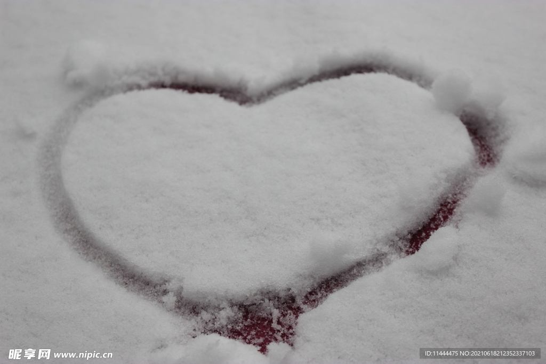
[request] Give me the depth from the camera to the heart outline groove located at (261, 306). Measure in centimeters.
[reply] 34.9 cm
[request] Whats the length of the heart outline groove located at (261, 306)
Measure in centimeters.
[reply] 29.0 cm
